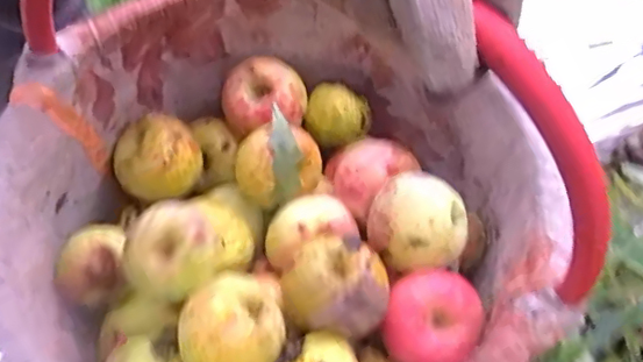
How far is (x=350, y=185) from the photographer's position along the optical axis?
0.51 meters

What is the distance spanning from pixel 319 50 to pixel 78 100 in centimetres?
21.8

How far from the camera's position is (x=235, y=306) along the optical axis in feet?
1.29

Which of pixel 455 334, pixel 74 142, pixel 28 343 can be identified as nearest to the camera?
pixel 28 343

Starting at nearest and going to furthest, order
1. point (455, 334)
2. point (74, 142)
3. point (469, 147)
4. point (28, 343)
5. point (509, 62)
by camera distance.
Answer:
point (509, 62) < point (28, 343) < point (455, 334) < point (74, 142) < point (469, 147)

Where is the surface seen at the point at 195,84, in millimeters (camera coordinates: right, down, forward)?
(-111, -86, 575)

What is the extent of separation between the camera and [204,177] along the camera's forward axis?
570mm

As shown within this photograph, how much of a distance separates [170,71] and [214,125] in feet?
0.20

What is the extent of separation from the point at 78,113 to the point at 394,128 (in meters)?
0.29

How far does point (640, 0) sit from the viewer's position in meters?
1.47

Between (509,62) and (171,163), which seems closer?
(509,62)

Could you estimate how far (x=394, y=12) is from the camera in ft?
0.83

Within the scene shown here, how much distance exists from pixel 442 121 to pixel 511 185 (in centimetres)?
9.7

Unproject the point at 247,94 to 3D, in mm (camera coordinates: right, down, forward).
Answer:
(-63, -73, 552)

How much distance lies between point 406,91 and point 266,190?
15.6cm

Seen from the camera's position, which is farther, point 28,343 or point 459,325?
point 459,325

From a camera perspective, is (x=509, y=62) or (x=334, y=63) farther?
(x=334, y=63)

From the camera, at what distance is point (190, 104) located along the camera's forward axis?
58.3 centimetres

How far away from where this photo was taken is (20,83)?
1.463 ft

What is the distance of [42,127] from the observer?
1.464 feet

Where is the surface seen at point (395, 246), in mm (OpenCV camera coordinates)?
(52, 46, 458)

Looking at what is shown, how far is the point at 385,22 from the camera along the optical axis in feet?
0.85

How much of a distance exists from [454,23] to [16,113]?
1.022 feet
